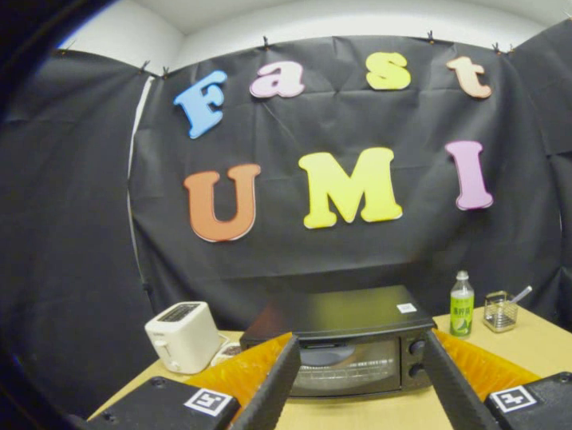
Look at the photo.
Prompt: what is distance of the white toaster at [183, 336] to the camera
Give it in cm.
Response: Approximately 52 cm.

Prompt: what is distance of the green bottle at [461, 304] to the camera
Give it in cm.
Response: Approximately 48 cm.

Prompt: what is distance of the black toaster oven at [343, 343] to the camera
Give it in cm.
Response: Approximately 34 cm.

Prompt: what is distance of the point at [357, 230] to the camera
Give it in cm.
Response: Approximately 88 cm.

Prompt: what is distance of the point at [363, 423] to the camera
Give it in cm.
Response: Approximately 27 cm.

